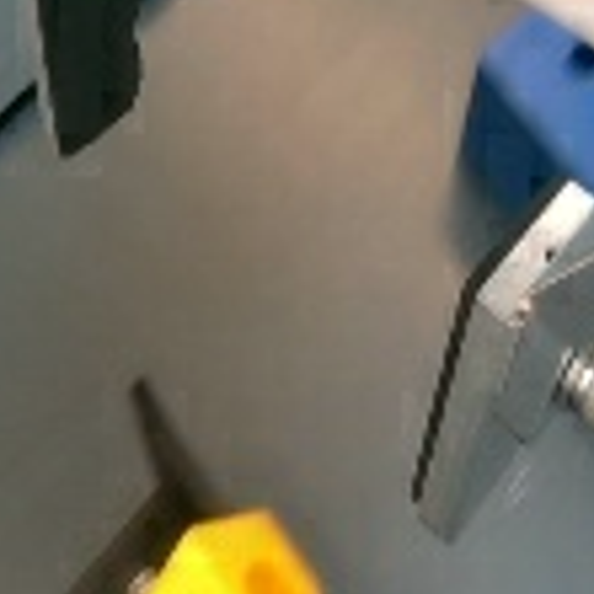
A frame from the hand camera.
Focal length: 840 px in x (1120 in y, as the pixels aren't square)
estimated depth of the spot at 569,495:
34 cm
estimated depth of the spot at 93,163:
40 cm
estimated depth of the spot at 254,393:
36 cm
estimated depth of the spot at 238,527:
25 cm
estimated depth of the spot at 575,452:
35 cm
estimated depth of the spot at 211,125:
41 cm
